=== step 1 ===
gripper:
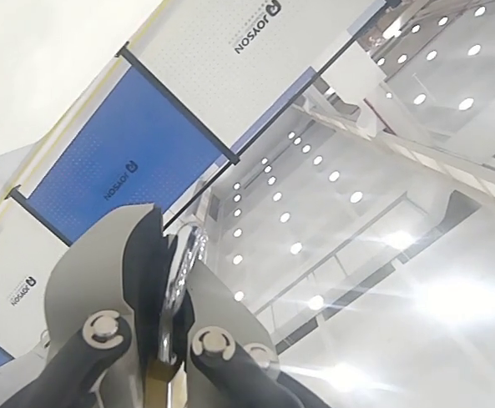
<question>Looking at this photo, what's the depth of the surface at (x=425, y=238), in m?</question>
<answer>6.80</answer>
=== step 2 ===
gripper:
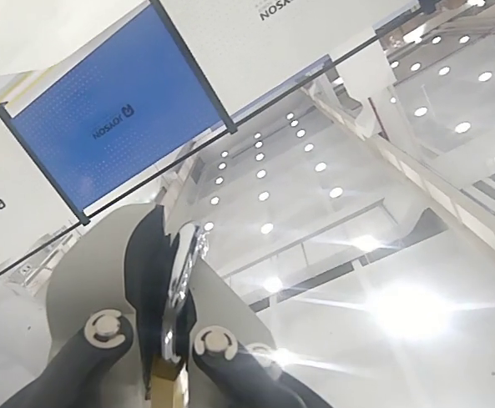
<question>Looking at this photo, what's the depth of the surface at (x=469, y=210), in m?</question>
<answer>6.98</answer>
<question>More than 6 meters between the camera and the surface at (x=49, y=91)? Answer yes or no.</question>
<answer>no</answer>
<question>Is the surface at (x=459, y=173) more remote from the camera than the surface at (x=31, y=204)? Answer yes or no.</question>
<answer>yes</answer>
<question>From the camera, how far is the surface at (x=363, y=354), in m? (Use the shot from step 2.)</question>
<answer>6.55</answer>
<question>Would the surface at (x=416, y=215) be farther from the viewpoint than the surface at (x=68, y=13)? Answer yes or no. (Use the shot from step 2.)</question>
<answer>yes</answer>
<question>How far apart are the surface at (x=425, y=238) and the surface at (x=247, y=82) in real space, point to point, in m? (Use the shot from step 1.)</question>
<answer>4.99</answer>
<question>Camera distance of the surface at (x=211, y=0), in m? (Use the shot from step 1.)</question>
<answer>2.75</answer>
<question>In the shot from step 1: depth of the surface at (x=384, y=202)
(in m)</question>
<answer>7.24</answer>
